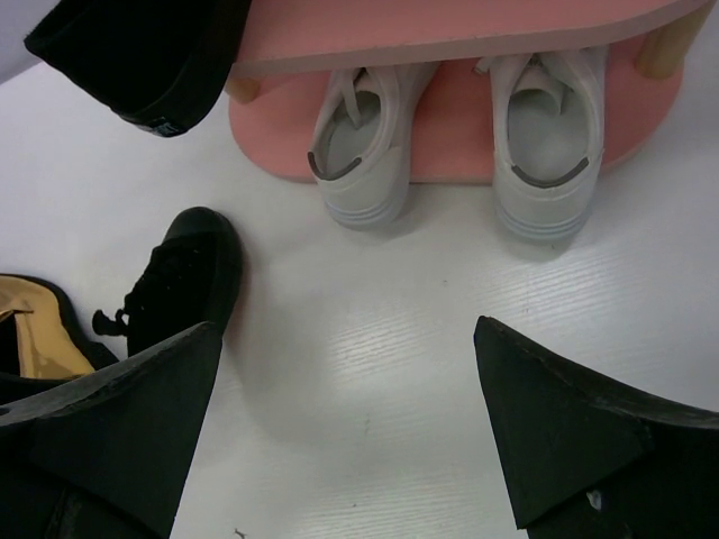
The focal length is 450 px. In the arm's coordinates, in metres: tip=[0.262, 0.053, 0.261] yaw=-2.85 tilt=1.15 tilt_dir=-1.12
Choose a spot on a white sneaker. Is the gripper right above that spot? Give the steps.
White sneaker: pixel (357, 156)
Where the gripper would land: (451, 362)
Gap right in the image ~ -0.038 m
Gap up in the image ~ 0.133 m
Image right, in the arm's axes = (cos(yaw), sin(yaw)) = (cos(-2.85), sin(-2.85)) = (-0.958, -0.287)
Image up, in the arm's axes = (-sin(yaw), cos(yaw)) = (0.287, -0.958)
Move = gap right * image right + gap up * image up = -0.038 * (-0.958, -0.287) + 0.133 * (0.287, -0.958) = (0.075, -0.117) m
Goal = tip + move = (0.262, 0.053) + (0.075, -0.117) = (0.337, -0.064) m
Length of the move = sqrt(0.075**2 + (-0.117)**2) = 0.139 m
Lined up (within 0.02 m)? 0.139 >= 0.02, so no
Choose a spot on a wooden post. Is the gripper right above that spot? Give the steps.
Wooden post: pixel (667, 44)
Where the gripper would land: (451, 362)
Gap right in the image ~ 0.167 m
Gap up in the image ~ 0.202 m
Image right, in the arm's axes = (cos(yaw), sin(yaw)) = (cos(-2.85), sin(-2.85)) = (-0.958, -0.287)
Image up, in the arm's axes = (-sin(yaw), cos(yaw)) = (0.287, -0.958)
Move = gap right * image right + gap up * image up = 0.167 * (-0.958, -0.287) + 0.202 * (0.287, -0.958) = (-0.102, -0.241) m
Goal = tip + move = (0.262, 0.053) + (-0.102, -0.241) = (0.160, -0.188) m
Length of the move = sqrt((-0.102)**2 + (-0.241)**2) = 0.262 m
Lined up (within 0.02 m)? 0.262 >= 0.02, so no
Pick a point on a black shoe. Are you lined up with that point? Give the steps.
Black shoe: pixel (153, 58)
Where the gripper would land: (451, 362)
Gap right in the image ~ -0.098 m
Gap up in the image ~ 0.133 m
Image right, in the arm's axes = (cos(yaw), sin(yaw)) = (cos(-2.85), sin(-2.85)) = (-0.958, -0.287)
Image up, in the arm's axes = (-sin(yaw), cos(yaw)) = (0.287, -0.958)
Move = gap right * image right + gap up * image up = -0.098 * (-0.958, -0.287) + 0.133 * (0.287, -0.958) = (0.132, -0.099) m
Goal = tip + move = (0.262, 0.053) + (0.132, -0.099) = (0.394, -0.046) m
Length of the move = sqrt(0.132**2 + (-0.099)**2) = 0.165 m
Lined up (within 0.02 m)? 0.165 >= 0.02, so no
